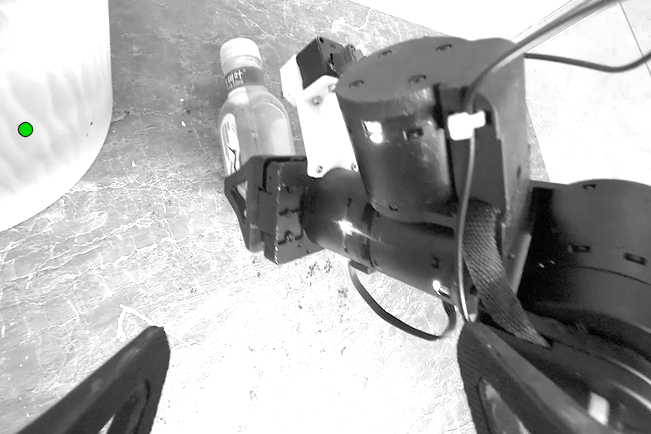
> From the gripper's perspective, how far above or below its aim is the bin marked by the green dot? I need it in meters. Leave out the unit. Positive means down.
-0.044
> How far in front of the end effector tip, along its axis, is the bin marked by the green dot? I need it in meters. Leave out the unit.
0.071
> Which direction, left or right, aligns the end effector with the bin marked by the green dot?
left
